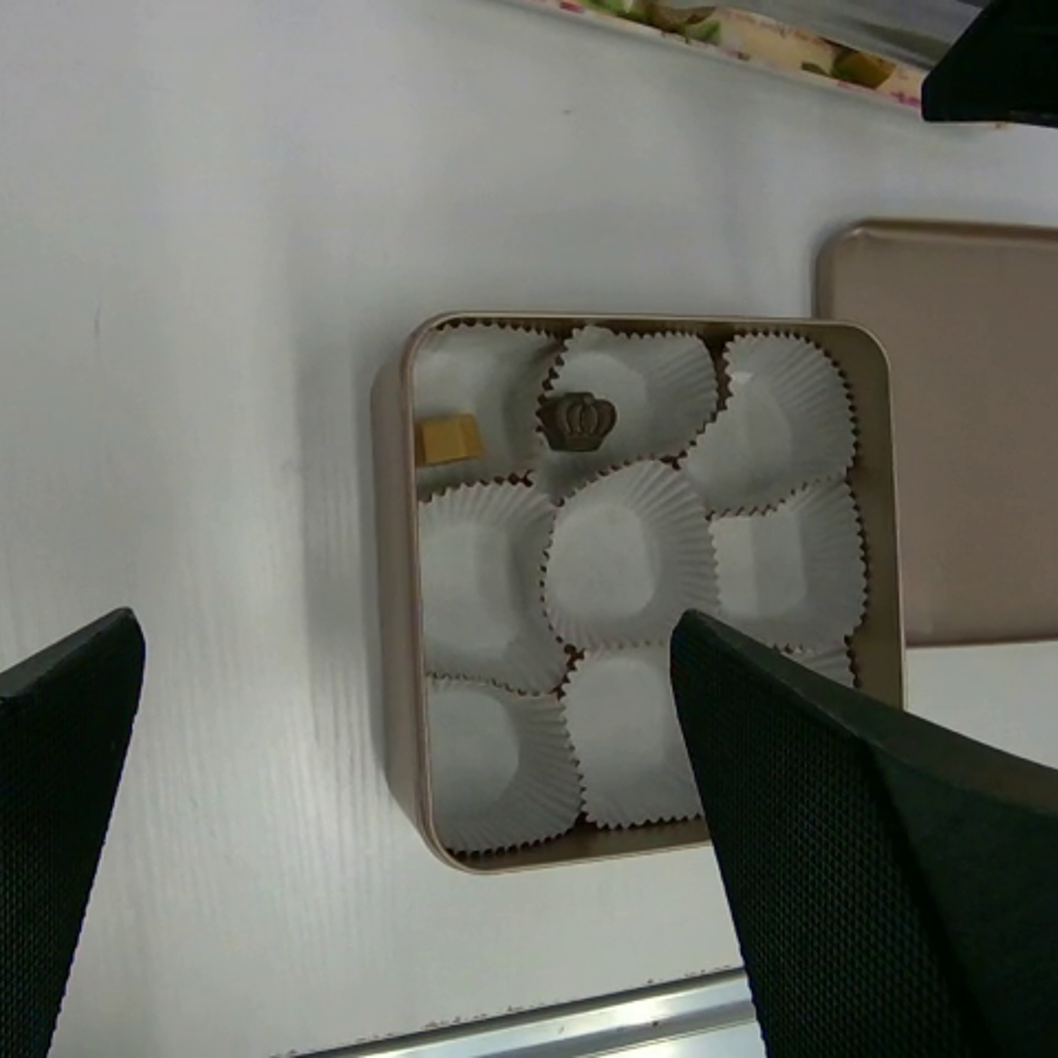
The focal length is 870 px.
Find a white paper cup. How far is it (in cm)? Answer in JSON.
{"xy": [503, 776], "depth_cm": 32.7}
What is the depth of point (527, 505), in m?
0.313
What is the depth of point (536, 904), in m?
0.336
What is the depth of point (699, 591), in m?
0.327
